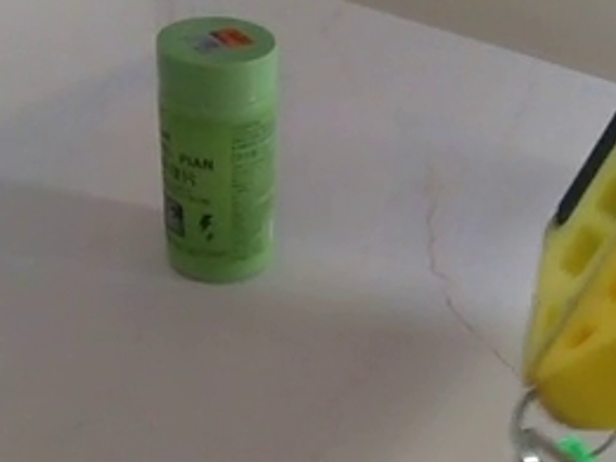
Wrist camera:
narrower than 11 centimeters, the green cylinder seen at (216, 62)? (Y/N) Y
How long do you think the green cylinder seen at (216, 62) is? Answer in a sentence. The estimate for the length of the green cylinder seen at (216, 62) is 11.4 centimeters.
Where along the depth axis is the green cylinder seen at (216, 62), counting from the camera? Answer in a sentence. From the look of it, the green cylinder seen at (216, 62) is 36.3 centimeters from the camera.
